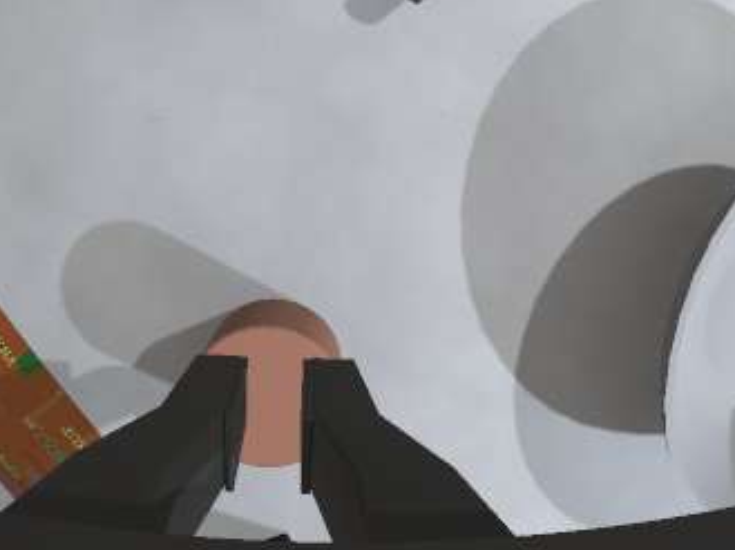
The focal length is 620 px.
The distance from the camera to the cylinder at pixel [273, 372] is 17 cm.
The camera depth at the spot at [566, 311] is 21 cm.
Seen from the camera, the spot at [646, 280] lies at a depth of 21 cm.
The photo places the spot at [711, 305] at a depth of 21 cm.
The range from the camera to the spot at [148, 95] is 18 cm.
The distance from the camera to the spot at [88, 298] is 20 cm.
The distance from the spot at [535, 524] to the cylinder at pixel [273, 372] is 13 cm.
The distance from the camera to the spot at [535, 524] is 23 cm.
